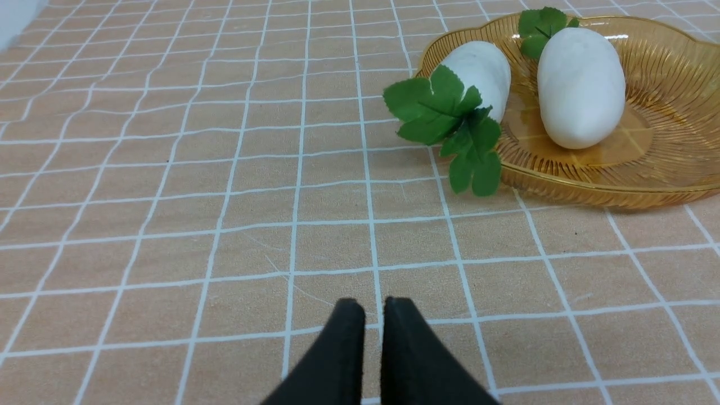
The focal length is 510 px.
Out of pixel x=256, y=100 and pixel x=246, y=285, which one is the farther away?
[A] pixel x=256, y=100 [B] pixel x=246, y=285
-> [A] pixel x=256, y=100
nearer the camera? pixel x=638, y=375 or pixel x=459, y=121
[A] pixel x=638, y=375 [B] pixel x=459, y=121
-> [A] pixel x=638, y=375
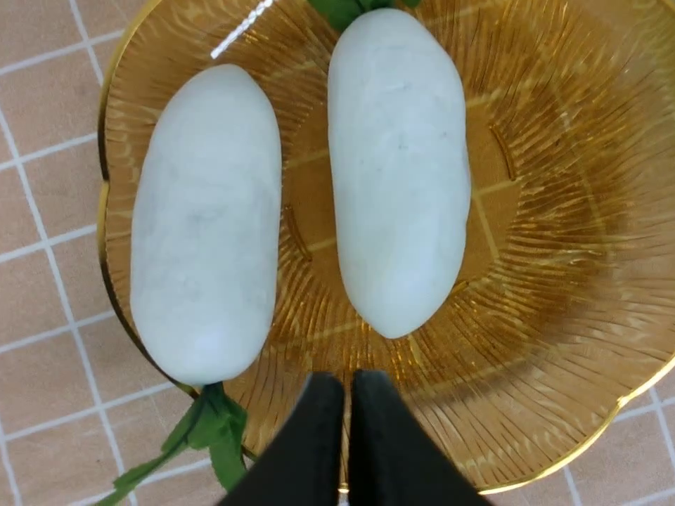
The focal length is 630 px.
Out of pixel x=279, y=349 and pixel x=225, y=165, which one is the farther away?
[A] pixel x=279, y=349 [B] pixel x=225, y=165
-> [A] pixel x=279, y=349
